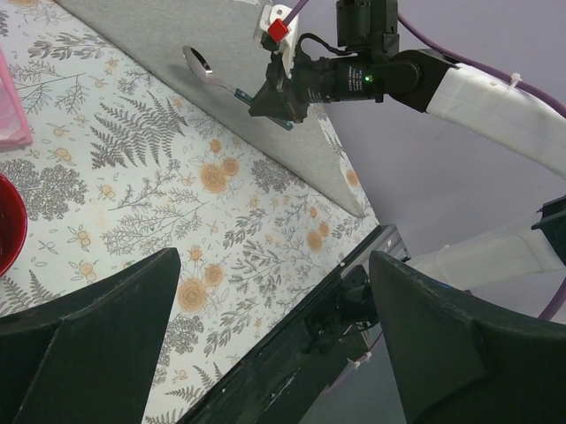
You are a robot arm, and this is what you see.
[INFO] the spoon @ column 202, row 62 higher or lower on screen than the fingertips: higher
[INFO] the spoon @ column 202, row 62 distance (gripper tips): 448 millimetres
